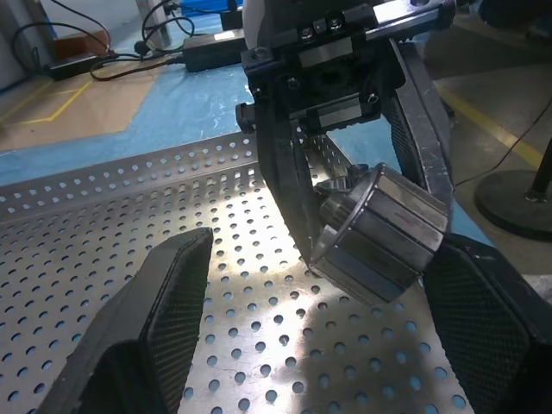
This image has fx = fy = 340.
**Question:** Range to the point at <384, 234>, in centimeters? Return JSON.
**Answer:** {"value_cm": 8.6}

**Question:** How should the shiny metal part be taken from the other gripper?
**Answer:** Get a firm grip on opposite sides of the part before the other gripper lets go, so it doesn't slip or drop.

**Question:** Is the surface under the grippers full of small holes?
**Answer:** Yes, the metal surface is perforated with many small round holes.

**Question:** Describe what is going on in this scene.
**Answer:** A black robotic gripper is holding a shiny, faceted metal part above a perforated metal tray. Two more dark gripper fingers reach in from the bottom corners of the view. Behind them are a blue surface, some black cables and a floor with yellow lines.

